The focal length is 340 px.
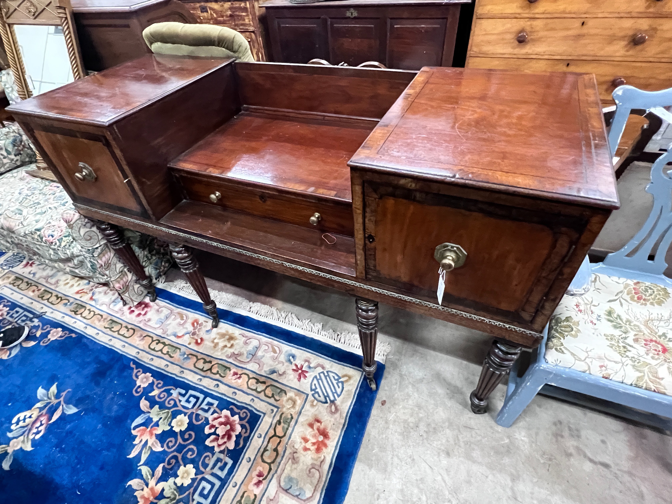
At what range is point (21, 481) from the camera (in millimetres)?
1111

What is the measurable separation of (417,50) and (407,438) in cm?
189

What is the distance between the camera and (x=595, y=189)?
523 millimetres

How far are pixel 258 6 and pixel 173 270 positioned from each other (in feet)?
5.56

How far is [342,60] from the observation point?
2.11 metres

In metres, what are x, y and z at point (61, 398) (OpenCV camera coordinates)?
(-1.04, 0.56, 1.31)

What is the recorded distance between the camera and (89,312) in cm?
162

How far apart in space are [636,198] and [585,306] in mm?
505

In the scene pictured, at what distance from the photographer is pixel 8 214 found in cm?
158

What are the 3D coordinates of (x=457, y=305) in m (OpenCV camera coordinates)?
(0.28, 0.12, 0.78)

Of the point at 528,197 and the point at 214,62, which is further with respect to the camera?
the point at 214,62

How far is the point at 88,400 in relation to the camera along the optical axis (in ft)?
4.24

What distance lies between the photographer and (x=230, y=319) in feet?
5.08

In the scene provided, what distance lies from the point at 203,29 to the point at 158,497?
153 centimetres

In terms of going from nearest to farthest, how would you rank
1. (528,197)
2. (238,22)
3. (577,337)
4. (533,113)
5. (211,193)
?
(528,197) → (533,113) → (577,337) → (211,193) → (238,22)

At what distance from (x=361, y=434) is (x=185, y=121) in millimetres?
1161

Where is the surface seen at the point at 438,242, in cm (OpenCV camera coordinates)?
(20, -2, 68)

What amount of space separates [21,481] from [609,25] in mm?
2864

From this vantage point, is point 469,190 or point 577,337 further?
point 577,337

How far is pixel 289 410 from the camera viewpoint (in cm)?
123

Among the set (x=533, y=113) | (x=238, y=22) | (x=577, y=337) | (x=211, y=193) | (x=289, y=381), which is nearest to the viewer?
(x=533, y=113)

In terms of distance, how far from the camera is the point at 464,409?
120cm

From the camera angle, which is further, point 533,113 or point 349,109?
point 349,109
